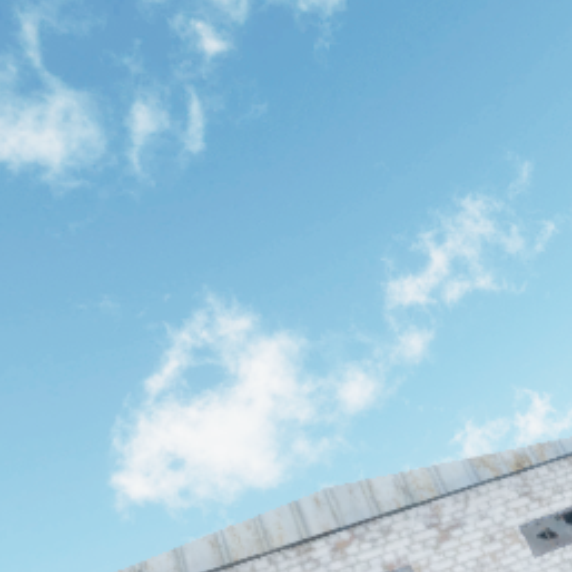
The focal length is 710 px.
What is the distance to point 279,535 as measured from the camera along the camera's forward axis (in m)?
19.1

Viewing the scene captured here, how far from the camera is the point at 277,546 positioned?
1891 cm

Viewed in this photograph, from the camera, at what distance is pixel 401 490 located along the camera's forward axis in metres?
20.0

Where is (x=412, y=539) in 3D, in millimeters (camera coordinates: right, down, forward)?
(3674, 7268, 19299)

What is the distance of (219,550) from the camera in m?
18.9

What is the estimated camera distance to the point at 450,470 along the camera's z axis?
67.1ft

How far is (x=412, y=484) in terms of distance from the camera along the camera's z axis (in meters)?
20.2

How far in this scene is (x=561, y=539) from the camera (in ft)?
78.4

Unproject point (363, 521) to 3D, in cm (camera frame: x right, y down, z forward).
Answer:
(229, 674, 1952)

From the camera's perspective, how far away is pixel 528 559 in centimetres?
1883

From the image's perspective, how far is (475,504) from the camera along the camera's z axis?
788 inches
